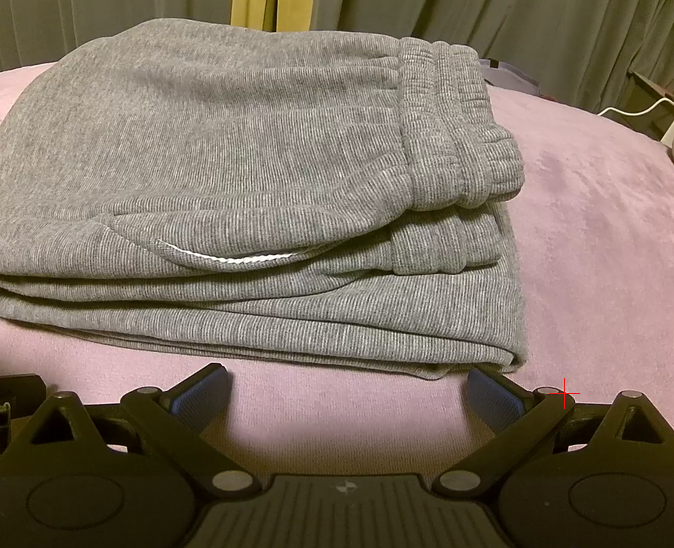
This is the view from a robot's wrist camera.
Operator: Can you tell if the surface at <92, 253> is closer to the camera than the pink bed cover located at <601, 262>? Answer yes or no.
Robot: Yes
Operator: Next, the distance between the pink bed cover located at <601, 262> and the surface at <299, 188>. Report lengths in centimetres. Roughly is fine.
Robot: 20 cm
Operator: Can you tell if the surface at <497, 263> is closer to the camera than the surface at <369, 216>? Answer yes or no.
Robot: No
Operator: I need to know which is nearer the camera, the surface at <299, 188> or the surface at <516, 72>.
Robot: The surface at <299, 188>
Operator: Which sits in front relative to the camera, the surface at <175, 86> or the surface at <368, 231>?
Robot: The surface at <368, 231>
